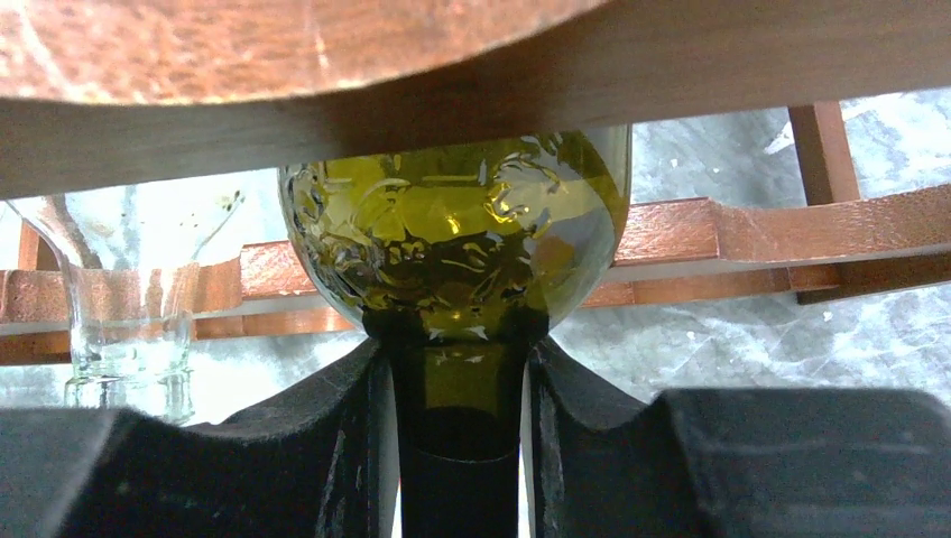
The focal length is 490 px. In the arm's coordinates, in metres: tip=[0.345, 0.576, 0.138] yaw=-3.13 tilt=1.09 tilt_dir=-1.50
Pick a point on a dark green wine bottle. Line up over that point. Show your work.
Dark green wine bottle: at (453, 238)
Spot straight below the gripper: (465, 327)
Gap right in the picture: about 0.007 m, after correcting for the viewing angle (in raw pixels, the point is left of the landing spot)
Gap up in the picture: about 0.010 m
Picture right, in the arm's axes = (cos(yaw), sin(yaw)) = (cos(-3.13), sin(-3.13)) = (-1.000, -0.012)
Picture up, in the arm's axes = (-sin(yaw), cos(yaw)) = (0.012, -1.000)
Move = gap right * picture right + gap up * picture up = 0.007 * (-1.000, -0.012) + 0.010 * (0.012, -1.000) = (-0.007, -0.010) m
New position = tip + move = (0.345, 0.576) + (-0.007, -0.010) = (0.338, 0.566) m
Length of the move = sqrt((-0.007)^2 + (-0.010)^2) = 0.012 m
Already lined up (within 0.02 m)? 0.012 < 0.02, so yes
